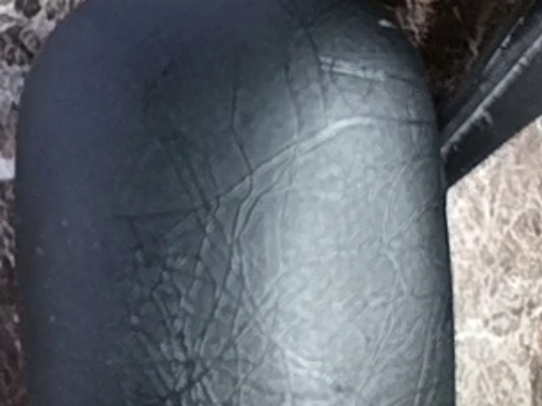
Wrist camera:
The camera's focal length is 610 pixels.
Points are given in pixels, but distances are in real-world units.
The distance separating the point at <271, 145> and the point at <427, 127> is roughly 2.3 centimeters.
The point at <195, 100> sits 7.5 centimeters from the camera.
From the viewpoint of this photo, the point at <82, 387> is 7.3 centimeters away.
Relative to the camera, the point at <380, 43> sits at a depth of 8.1 centimeters.
